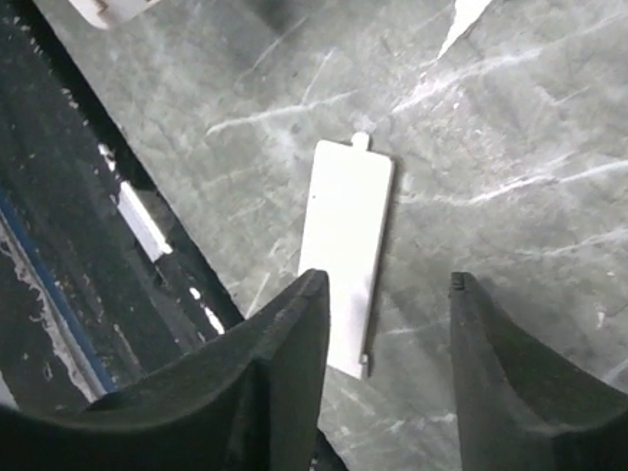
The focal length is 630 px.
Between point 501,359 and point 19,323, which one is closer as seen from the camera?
point 501,359

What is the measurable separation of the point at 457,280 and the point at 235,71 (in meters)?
0.095

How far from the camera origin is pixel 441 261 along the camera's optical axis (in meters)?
0.154

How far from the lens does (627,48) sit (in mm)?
119

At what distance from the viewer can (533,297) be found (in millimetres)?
140

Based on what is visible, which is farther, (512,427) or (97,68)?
(97,68)

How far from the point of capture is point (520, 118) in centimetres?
13.5

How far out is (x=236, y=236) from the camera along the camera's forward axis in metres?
0.196

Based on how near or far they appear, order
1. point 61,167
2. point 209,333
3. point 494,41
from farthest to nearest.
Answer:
point 61,167, point 209,333, point 494,41

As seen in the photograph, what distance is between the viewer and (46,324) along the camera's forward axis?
253mm

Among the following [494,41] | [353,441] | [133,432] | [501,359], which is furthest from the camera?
[353,441]

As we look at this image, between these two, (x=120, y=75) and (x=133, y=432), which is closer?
(x=133, y=432)

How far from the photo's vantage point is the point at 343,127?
0.165m

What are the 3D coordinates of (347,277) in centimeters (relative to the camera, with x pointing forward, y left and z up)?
(17.1, -1.0, -1.1)

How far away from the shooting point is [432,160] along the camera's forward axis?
5.93 inches

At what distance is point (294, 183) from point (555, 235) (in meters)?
0.075

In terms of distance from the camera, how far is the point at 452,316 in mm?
127

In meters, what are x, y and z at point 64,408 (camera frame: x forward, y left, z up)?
(0.255, 0.093, -0.065)

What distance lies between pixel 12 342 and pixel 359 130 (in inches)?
7.29

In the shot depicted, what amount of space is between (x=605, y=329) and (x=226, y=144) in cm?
11.8

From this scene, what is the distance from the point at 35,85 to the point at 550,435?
0.244m

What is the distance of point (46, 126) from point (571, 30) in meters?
0.192

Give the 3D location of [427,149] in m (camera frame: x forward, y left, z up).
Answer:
(0.151, -0.028, 0.021)
